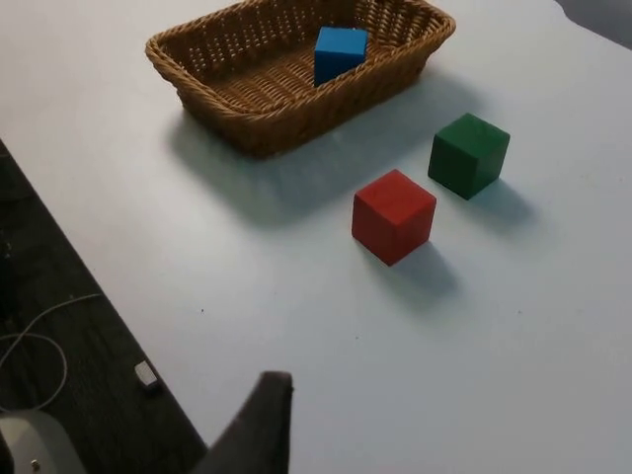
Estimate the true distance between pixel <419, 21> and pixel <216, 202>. 32.7 cm
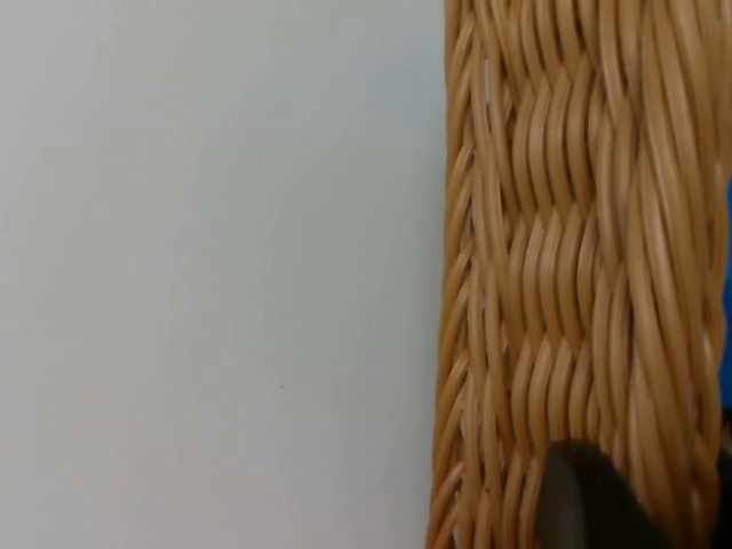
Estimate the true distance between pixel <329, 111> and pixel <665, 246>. 18.3 cm
